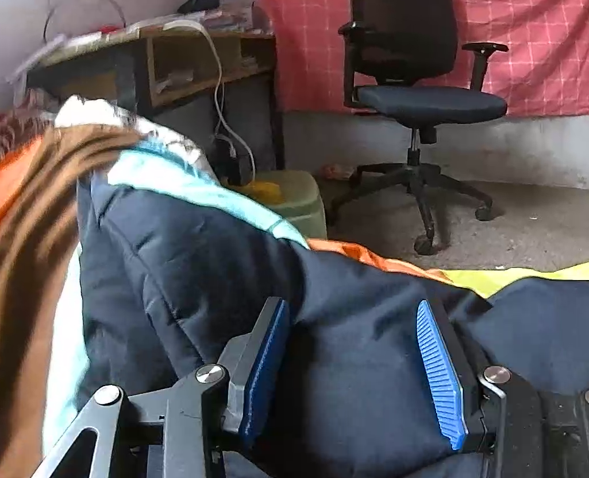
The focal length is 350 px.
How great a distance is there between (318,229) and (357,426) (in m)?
0.706

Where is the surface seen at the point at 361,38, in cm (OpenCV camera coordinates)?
(22.9, -75.0, 114.5)

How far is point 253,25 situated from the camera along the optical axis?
1327mm

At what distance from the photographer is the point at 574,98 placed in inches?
48.09

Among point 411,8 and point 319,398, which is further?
point 411,8

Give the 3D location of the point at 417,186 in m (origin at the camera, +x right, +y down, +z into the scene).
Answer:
(0.459, -0.195, 1.250)

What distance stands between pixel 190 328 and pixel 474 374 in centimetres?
9.5

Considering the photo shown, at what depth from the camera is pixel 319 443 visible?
3.78 inches

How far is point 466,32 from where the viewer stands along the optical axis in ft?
3.953

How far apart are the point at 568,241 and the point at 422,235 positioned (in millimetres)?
651

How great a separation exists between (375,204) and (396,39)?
27.53 inches

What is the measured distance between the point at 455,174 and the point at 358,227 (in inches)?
26.31

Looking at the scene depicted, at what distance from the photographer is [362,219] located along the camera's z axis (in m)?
1.375

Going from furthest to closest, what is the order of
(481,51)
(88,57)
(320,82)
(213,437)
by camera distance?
(320,82), (481,51), (88,57), (213,437)

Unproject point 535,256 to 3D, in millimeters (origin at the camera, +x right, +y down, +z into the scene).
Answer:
(865, 79, 1058)

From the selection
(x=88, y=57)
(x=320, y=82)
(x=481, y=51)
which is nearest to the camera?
(x=88, y=57)

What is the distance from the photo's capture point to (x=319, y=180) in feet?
5.602

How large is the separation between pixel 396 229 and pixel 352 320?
122.0cm

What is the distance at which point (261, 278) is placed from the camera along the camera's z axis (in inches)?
5.73

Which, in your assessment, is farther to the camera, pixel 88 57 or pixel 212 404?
pixel 88 57

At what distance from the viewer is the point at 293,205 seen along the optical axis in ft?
2.452

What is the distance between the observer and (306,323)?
0.429ft
